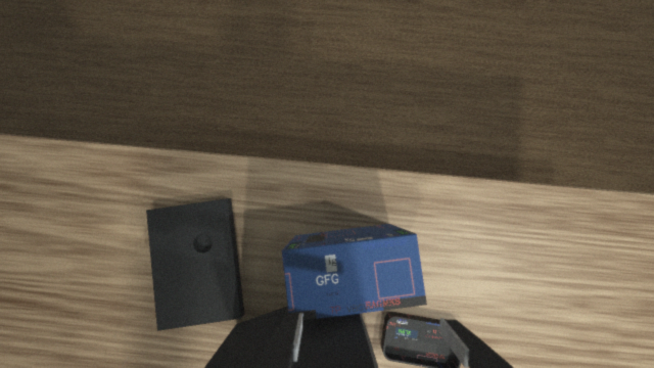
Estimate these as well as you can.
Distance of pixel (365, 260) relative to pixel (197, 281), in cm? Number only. 19
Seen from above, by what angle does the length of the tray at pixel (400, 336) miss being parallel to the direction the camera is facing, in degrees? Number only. 80
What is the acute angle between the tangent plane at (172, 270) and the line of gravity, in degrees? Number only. 90
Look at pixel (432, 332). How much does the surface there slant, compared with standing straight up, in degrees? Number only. 90
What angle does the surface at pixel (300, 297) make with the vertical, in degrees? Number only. 90
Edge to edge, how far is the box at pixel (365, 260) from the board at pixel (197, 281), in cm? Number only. 7
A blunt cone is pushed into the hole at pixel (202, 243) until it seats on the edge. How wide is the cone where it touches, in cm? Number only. 2
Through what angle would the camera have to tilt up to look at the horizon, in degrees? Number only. 86
